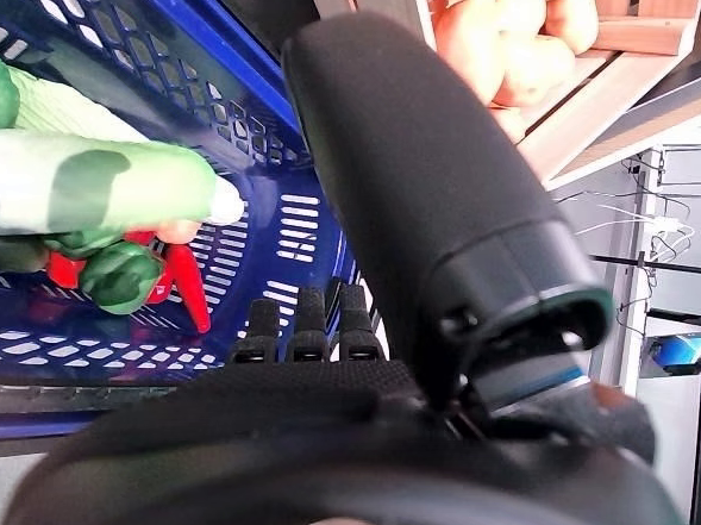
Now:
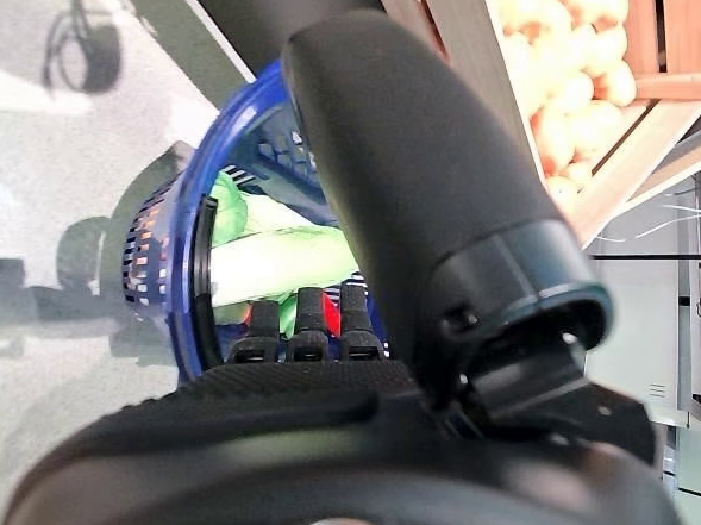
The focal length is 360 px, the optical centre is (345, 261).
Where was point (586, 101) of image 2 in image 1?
[534, 27]
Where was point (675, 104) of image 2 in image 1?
[640, 58]
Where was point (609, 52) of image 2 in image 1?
out of view
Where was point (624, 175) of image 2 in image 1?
[562, 137]
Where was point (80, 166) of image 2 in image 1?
out of view
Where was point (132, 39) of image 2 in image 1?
out of view
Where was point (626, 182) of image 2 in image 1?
[563, 146]
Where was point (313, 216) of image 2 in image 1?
[145, 135]
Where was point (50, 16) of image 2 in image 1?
out of view
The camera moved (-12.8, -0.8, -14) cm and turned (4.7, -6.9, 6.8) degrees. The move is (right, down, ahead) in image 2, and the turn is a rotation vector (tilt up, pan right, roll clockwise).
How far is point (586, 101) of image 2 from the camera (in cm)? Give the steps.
Same point in image 1: (534, 27)
Lens distortion: small
Corrected for the turn = (534, 27) rotated by (-4.7, 6.9, -6.8) degrees = (552, 30)
Shift in y = 30 - 101 = -71 px
Pixels from centre = 30 - 261 = -231 px
Depth = (focal length · move down - pixels from centre · move ahead) / shift = (360 · (-0.8) - (-231) · (-14)) / (-71) = (-288 - 3234) / (-71) = -3522 / (-71) = 49.6 cm
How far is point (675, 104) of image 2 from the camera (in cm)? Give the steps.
Same point in image 1: (640, 58)
Lens distortion: small
Corrected for the turn = (640, 58) rotated by (-4.7, 6.9, -6.8) degrees = (676, 38)
Shift in y = 38 - 104 = -66 px
Pixels from centre = 38 - 261 = -223 px
Depth = (focal length · move down - pixels from centre · move ahead) / shift = (360 · (-0.8) - (-223) · (-14)) / (-66) = (-288 - 3122) / (-66) = -3410 / (-66) = 51.7 cm
